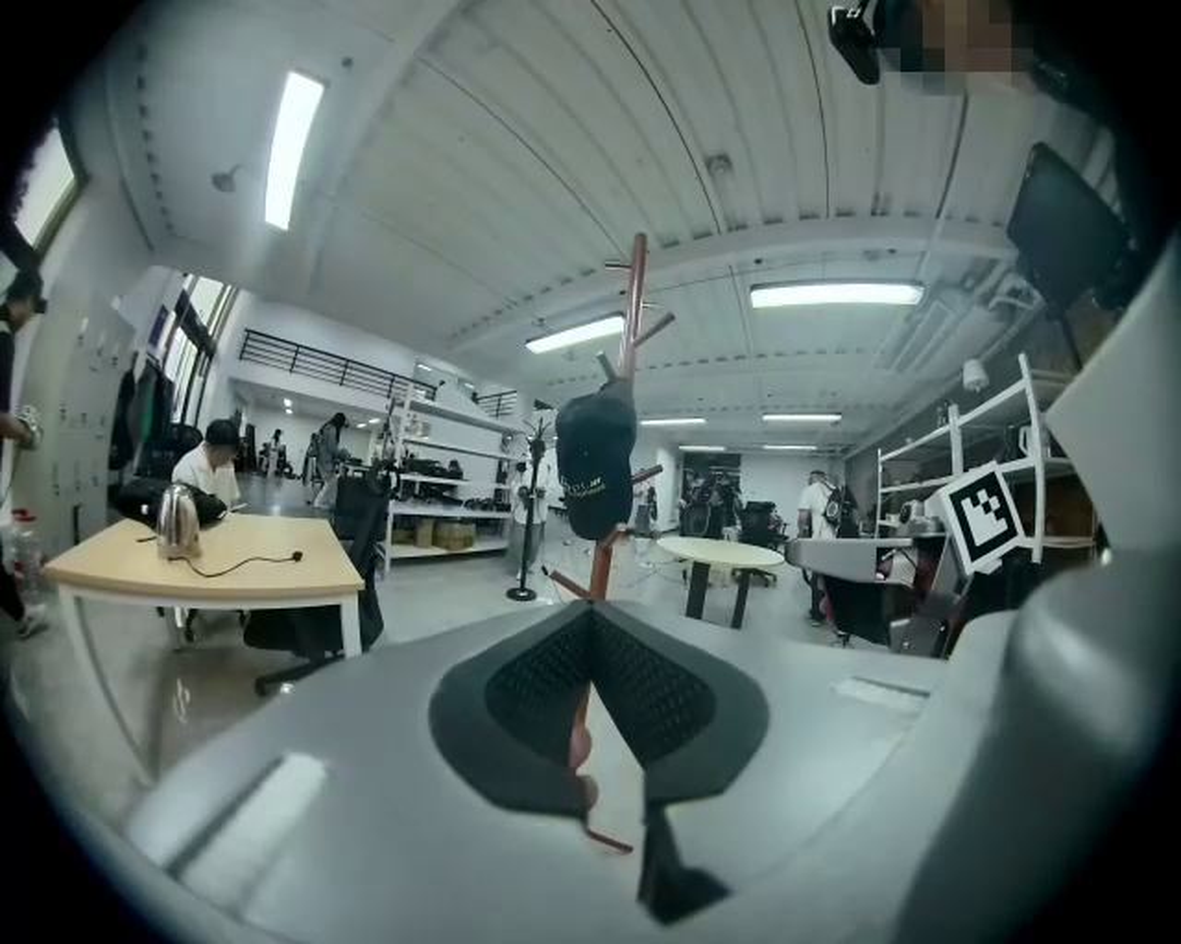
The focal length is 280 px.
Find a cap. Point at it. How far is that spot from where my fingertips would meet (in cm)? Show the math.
Where the fingertips would meet: at (607, 594), depth ≈ 11.0 cm
Cap: at (596, 428), depth ≈ 39.2 cm
Ahead = object depth − fingertip depth = 39.2 − 11.0 = 28.2 cm
Right of the fingertips ≈ 0.5 cm
Down from the fingertips ≈ -10.8 cm
Total distance = √(ahead² + right² + down²) = √(28.2² + 0.5² + (-10.8)²) = 30.2 cm
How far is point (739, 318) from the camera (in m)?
2.303
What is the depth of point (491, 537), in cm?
395.8
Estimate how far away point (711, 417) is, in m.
4.959
